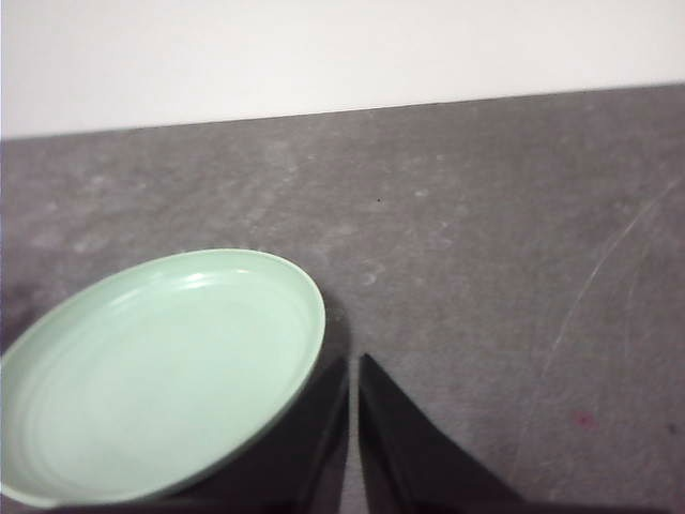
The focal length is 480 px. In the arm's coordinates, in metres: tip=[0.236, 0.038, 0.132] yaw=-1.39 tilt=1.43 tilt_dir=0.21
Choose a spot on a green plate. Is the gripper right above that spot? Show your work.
Green plate: at (150, 375)
Where the gripper would land: below the image
Offset right in the image ≈ -0.150 m
Offset up in the image ≈ 0.135 m
Image right, in the arm's axes = (cos(yaw), sin(yaw)) = (cos(-1.39), sin(-1.39)) = (0.180, -0.984)
Image up, in the arm's axes = (-sin(yaw), cos(yaw)) = (0.984, 0.180)
Move = offset right × image right + offset up × image up = -0.150 × (0.180, -0.984) + 0.135 × (0.984, 0.180) = (0.106, 0.172) m
New position = tip + move = (0.236, 0.038) + (0.106, 0.172) = (0.342, 0.210) m
Distance to move = √(0.106² + 0.172²) = 0.202 m
Lined up (within 0.02 m)? 0.202 ≥ 0.02, so no
